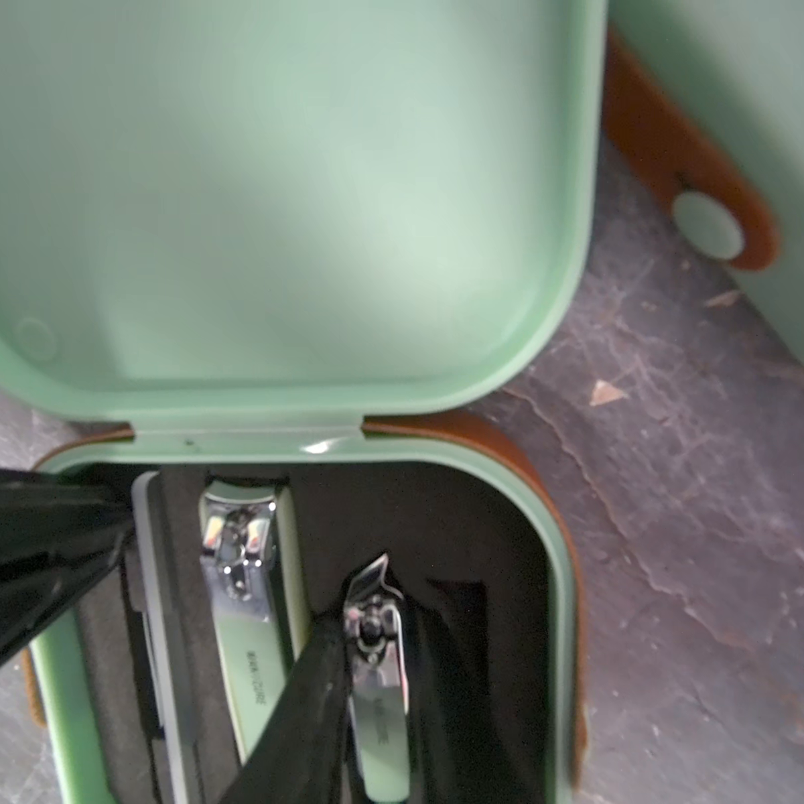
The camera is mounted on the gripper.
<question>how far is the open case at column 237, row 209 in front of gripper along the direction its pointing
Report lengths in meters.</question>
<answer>0.011 meters from the fingertips.</answer>
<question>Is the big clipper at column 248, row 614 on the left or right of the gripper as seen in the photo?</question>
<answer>It's left for the big clipper at column 248, row 614.</answer>
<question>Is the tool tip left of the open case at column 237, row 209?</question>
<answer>nope</answer>
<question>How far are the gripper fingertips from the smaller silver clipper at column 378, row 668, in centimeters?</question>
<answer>Distance is 0.7 centimeters.</answer>
